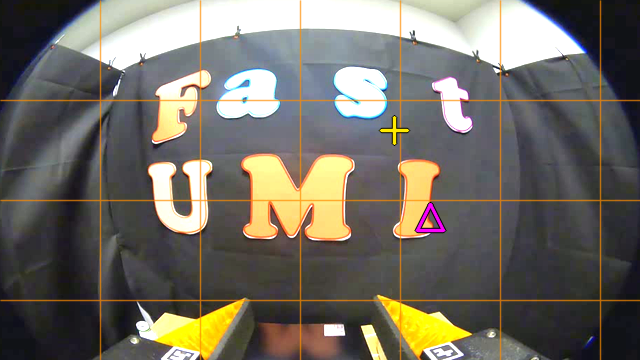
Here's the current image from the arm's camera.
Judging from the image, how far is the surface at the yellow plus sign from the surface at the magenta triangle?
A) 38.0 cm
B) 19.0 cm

A) 38.0 cm

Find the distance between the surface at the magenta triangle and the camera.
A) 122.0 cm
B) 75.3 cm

B) 75.3 cm

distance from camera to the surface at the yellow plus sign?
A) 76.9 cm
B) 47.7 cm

A) 76.9 cm

